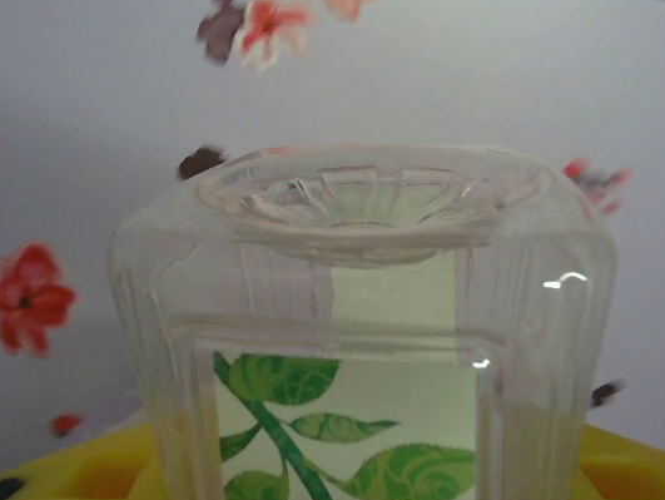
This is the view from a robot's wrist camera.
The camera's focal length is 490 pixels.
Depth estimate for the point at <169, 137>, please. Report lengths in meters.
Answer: ~0.380m
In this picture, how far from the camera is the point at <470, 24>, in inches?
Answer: ~13.9in
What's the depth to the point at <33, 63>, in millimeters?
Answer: ~351mm
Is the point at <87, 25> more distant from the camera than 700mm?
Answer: nope
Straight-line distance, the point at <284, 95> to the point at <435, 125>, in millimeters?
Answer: ~119mm
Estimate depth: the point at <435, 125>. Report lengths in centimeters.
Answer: ~38.6cm
